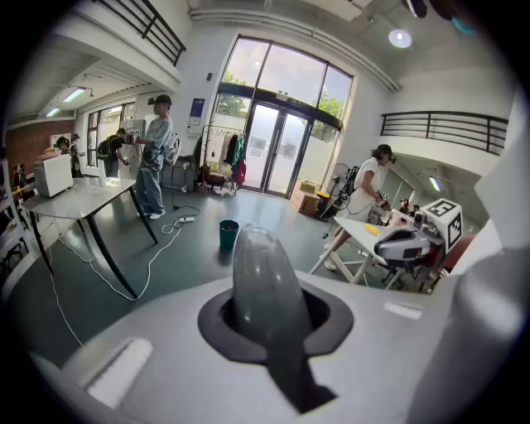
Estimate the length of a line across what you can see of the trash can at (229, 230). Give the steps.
Physical size ≈ 33.2 cm
Endpoints: (229, 220), (229, 249)
Size in the image = 249 − 220 = 29 px
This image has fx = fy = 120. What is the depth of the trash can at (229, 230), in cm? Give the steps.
Depth = focal length × physical size ÷ size in the image = 120 × 33.2 ÷ 29 = 137.4 cm
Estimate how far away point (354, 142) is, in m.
2.787
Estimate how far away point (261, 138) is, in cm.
290.9
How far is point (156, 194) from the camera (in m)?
1.309
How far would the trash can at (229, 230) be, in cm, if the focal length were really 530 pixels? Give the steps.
Depth = focal length × physical size ÷ size in the image = 530 × 33.2 ÷ 29 = 606.8 cm
